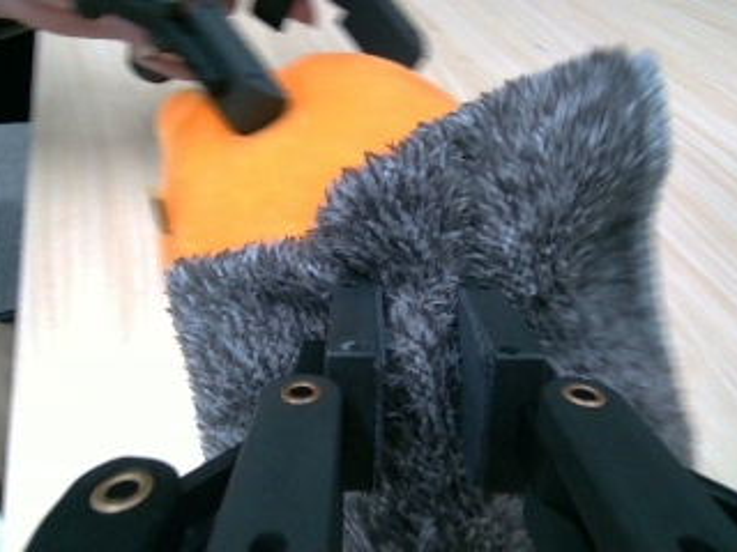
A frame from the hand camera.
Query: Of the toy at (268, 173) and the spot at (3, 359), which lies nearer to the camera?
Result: The toy at (268, 173).
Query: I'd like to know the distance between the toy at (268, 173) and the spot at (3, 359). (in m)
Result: 0.26 m.
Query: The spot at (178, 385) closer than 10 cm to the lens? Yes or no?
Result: No.
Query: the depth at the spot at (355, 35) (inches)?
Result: 8 in.
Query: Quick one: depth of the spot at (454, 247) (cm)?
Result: 9 cm.
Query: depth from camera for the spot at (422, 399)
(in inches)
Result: 3 in.
